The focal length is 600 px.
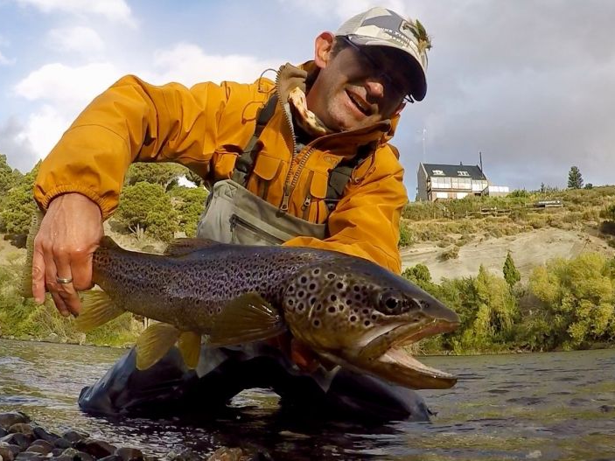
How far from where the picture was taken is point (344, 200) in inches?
174

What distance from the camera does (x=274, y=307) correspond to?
297cm

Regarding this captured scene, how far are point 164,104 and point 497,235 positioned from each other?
48.9 m

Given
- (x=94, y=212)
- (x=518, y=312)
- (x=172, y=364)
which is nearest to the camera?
(x=94, y=212)

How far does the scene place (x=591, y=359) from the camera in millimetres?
15850

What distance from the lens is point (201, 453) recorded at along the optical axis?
2.95 metres

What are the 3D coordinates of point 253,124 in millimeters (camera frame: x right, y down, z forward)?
(-414, -808, 4594)

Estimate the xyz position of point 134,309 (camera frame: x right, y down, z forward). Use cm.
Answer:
(-101, 46, 350)

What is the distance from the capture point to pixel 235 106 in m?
4.65

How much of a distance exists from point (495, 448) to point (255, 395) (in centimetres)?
315

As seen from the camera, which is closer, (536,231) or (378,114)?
(378,114)

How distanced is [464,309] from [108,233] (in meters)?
29.7

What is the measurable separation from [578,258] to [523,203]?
2720 centimetres

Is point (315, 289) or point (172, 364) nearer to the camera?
point (315, 289)

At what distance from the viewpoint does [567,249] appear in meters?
44.4

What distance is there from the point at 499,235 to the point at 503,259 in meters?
5.54

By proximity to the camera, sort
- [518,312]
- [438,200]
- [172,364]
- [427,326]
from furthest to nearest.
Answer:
1. [438,200]
2. [518,312]
3. [172,364]
4. [427,326]

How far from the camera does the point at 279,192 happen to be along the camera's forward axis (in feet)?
14.6

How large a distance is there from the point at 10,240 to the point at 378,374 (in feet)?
177

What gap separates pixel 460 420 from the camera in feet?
14.5

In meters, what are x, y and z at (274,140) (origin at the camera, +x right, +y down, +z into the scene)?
(-0.25, -0.68, 4.51)

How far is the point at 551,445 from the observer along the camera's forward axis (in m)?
3.21
